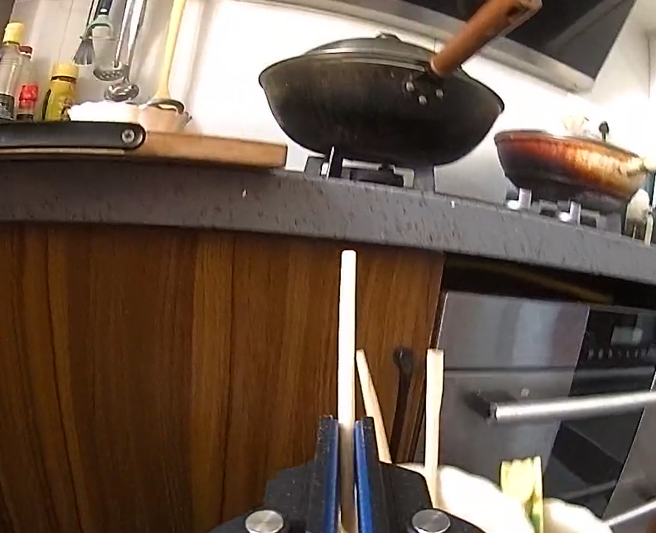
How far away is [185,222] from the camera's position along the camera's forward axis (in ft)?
1.043

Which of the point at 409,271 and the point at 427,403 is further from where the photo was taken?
the point at 409,271

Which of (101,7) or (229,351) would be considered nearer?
(229,351)

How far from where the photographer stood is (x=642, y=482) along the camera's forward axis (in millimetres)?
584

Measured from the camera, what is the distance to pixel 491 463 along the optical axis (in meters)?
0.467

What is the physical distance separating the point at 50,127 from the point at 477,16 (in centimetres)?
35.5

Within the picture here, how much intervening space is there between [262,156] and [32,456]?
328mm

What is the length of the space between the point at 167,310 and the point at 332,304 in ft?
0.443

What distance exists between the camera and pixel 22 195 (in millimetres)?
282

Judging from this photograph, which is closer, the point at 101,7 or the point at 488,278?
the point at 488,278

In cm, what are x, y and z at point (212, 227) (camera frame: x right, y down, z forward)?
(-8.2, -2.9, 32.5)

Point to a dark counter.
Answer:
[198, 196]

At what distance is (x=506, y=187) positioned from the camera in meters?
1.049

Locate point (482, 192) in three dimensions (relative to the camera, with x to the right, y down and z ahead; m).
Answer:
(0.357, -0.178, 1.036)

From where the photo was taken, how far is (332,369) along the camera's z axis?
0.395 m

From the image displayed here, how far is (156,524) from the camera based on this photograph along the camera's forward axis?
0.373 metres

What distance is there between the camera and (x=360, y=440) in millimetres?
106

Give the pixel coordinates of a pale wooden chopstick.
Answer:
(347, 341)

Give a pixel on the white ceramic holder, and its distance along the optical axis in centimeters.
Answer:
[467,491], 19.5 centimeters

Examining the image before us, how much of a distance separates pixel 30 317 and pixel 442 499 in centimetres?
32.8
